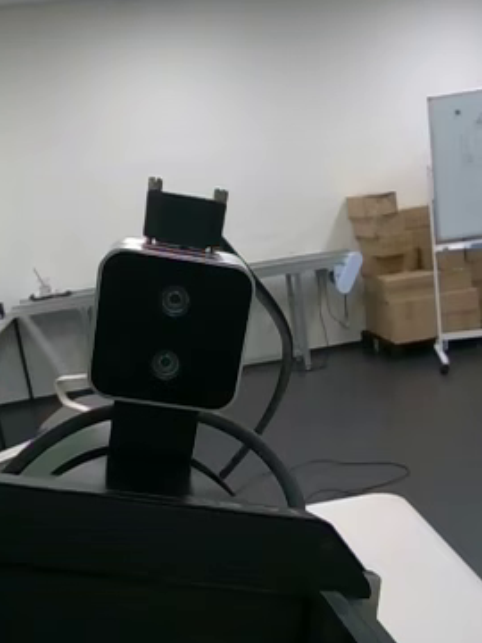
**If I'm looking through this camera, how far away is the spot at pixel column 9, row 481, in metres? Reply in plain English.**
The range from the camera to the spot at pixel column 9, row 481 is 0.16 meters.

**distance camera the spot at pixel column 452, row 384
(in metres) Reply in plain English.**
The spot at pixel column 452, row 384 appears at a camera distance of 4.32 meters.

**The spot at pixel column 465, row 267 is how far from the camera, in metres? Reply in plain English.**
Relative to the camera, the spot at pixel column 465, row 267 sits at a depth of 4.93 meters.

